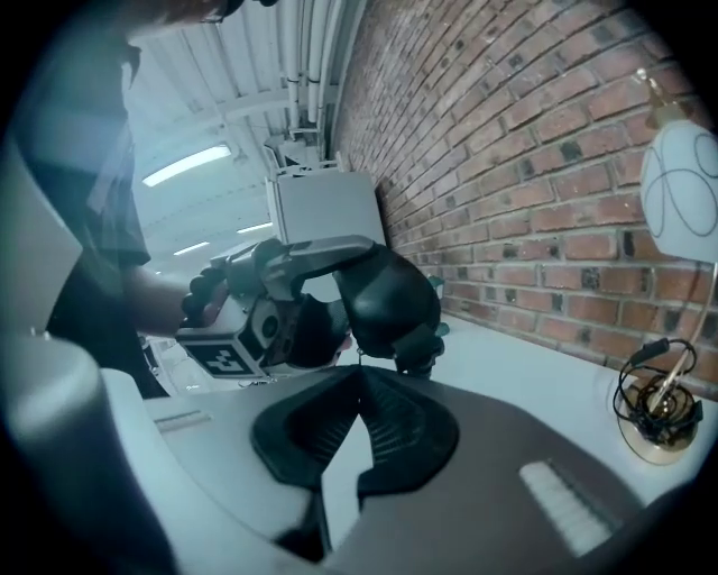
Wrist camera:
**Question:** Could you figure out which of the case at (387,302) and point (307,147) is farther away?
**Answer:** point (307,147)

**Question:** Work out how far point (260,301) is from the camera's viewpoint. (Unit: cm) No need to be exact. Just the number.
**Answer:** 12

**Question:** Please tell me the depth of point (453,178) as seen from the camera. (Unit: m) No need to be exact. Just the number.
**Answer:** 0.44

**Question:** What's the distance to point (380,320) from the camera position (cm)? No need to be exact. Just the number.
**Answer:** 13

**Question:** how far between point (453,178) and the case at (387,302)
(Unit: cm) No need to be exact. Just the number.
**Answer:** 53

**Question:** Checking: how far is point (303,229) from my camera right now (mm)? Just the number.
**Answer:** 776

